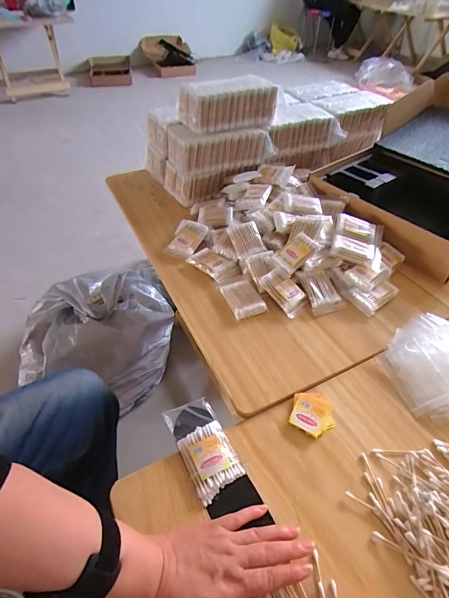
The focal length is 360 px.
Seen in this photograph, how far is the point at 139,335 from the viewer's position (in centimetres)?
99.3

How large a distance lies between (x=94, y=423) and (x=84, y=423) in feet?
0.046

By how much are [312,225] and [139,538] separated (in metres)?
0.566

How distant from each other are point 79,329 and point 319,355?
0.665 m

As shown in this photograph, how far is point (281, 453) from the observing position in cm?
45.4

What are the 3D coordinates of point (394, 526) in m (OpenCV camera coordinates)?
(0.187, 0.249, 0.390)

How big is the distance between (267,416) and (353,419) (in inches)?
4.58

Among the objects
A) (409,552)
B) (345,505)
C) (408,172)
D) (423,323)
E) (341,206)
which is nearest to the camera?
(409,552)

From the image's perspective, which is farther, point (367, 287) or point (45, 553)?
point (367, 287)

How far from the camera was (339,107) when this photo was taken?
0.971 meters

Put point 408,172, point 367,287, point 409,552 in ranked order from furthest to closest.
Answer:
point 408,172 > point 367,287 > point 409,552

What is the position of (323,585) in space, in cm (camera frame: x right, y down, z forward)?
(10.1, 29.0, 36.1)

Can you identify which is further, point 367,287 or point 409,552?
point 367,287

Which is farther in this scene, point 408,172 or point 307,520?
point 408,172

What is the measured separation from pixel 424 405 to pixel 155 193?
74.5 cm

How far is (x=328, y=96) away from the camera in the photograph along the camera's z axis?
1.027 meters

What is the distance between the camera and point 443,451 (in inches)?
17.82

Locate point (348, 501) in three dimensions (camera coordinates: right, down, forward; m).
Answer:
(0.145, 0.235, 0.414)

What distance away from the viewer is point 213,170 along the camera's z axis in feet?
2.749

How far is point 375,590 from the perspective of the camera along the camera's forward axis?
359 millimetres

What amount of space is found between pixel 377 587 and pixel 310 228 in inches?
21.24

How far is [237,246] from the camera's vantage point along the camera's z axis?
703mm

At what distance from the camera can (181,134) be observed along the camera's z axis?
2.672 feet
